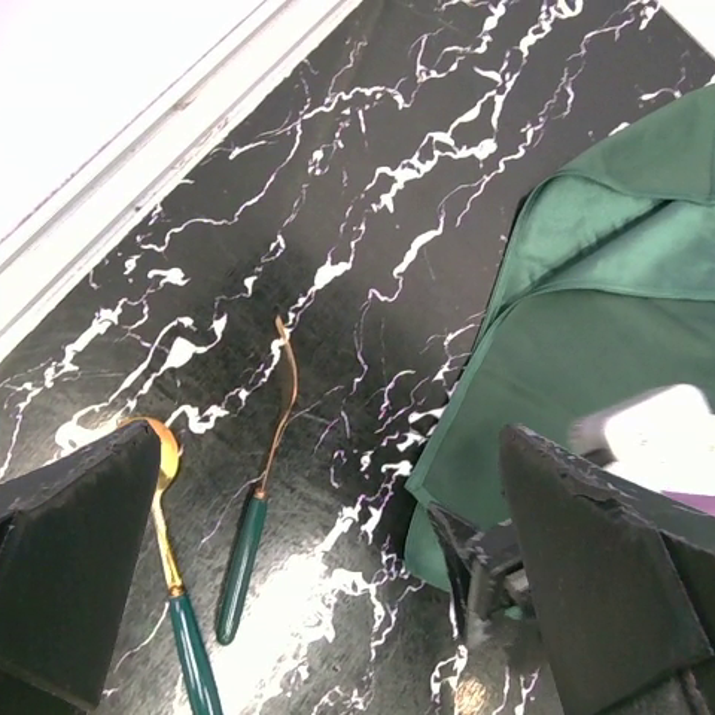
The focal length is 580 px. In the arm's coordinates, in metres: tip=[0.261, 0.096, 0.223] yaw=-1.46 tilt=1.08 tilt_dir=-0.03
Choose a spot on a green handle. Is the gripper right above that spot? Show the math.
Green handle: at (250, 532)
Spot straight below the gripper: (245, 462)
Error right in the picture ≈ 0.005 m
Error up in the picture ≈ -0.041 m
Picture right, in the arm's axes = (cos(yaw), sin(yaw)) = (cos(-1.46), sin(-1.46)) = (0.111, -0.994)
Picture up, in the arm's axes = (-sin(yaw), cos(yaw)) = (0.994, 0.111)
Move = error right × picture right + error up × picture up = 0.005 × (0.111, -0.994) + (-0.041) × (0.994, 0.111) = (-0.040, -0.010) m
Target = tip + move = (0.261, 0.096) + (-0.040, -0.010) = (0.221, 0.086) m
Distance to move = √((-0.040)² + (-0.010)²) = 0.041 m
Lined up (within 0.02 m)? 0.041 ≥ 0.02, so no
